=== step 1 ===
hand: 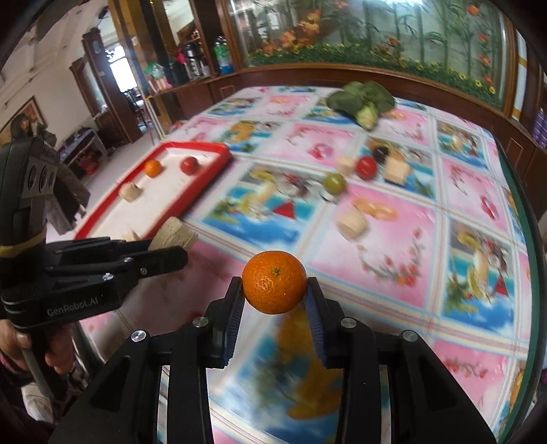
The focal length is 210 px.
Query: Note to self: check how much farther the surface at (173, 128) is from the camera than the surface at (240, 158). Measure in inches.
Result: Just about 55.1 inches.
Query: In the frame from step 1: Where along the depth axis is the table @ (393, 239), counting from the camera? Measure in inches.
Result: Somewhere near 7.6 inches.
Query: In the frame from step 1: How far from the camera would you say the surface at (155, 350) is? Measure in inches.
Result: Looks like 2.4 inches.
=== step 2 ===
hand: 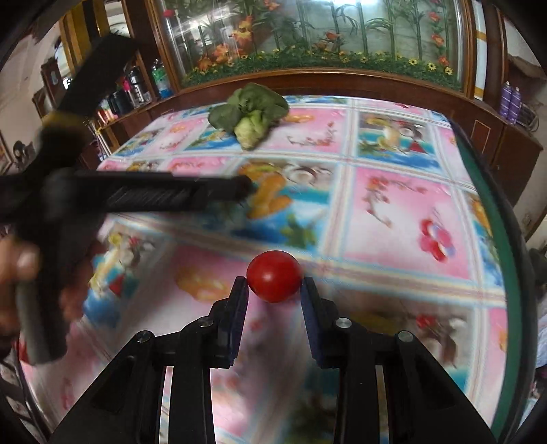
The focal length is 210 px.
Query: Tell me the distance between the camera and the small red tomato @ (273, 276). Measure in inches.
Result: I'd estimate 4.6 inches.
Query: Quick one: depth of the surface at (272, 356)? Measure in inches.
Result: Roughly 4.6 inches from the viewpoint.
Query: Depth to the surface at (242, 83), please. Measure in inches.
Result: Close to 38.2 inches.
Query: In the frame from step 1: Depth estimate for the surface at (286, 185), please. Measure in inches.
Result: Estimated at 10.5 inches.
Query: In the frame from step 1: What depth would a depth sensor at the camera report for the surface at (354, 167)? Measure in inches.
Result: The depth is 9.8 inches.
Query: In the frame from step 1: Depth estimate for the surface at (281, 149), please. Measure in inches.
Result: About 12.9 inches.
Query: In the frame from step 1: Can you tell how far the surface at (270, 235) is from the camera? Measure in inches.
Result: The depth is 8.8 inches.
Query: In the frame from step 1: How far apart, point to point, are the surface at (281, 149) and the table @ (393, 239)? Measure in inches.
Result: Around 8.8 inches, point to point.
